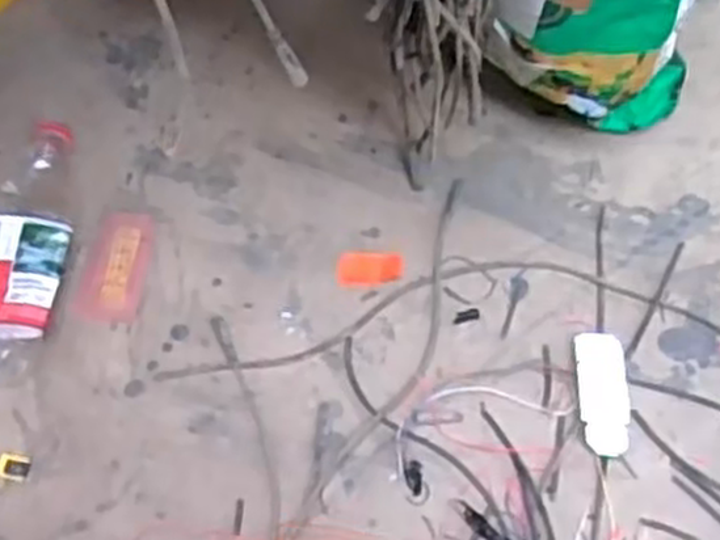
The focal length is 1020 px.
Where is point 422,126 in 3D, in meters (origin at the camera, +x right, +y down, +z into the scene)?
(0.050, -0.114, 0.813)

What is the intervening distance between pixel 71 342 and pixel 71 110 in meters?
0.21

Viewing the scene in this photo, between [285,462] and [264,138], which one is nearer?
[285,462]

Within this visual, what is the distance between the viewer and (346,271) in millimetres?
794

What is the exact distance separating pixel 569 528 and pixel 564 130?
328 mm

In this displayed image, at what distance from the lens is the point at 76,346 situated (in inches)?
30.28

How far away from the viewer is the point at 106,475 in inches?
28.98

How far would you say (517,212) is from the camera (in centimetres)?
81.8

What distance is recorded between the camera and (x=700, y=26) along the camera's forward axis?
0.89 meters

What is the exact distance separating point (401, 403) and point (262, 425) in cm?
10.3

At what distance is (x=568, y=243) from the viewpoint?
0.81 metres

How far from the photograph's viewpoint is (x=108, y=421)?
0.75 metres

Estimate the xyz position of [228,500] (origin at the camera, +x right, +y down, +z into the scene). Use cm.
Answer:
(-9.3, 16.3, 72.5)

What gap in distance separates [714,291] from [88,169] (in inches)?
19.92

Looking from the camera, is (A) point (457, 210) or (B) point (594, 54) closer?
(B) point (594, 54)

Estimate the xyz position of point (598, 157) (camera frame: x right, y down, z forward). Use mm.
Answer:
(196, -92, 837)

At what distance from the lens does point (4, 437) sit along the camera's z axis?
2.434 feet

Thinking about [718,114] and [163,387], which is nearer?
[163,387]

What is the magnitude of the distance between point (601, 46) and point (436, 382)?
0.27 meters

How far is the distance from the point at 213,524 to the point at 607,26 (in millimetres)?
436

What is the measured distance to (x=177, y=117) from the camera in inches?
33.63
